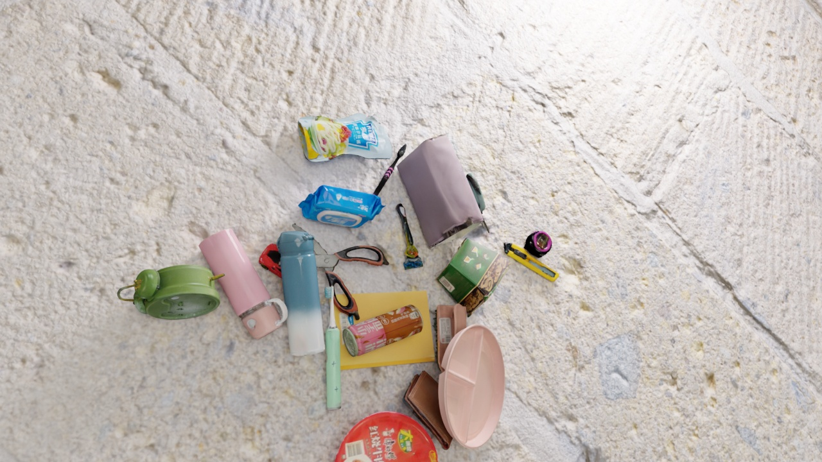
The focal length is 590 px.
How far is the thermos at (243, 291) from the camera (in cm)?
103.9
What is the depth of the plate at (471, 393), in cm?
111.8
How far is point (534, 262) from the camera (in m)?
1.319
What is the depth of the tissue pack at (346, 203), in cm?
114.7
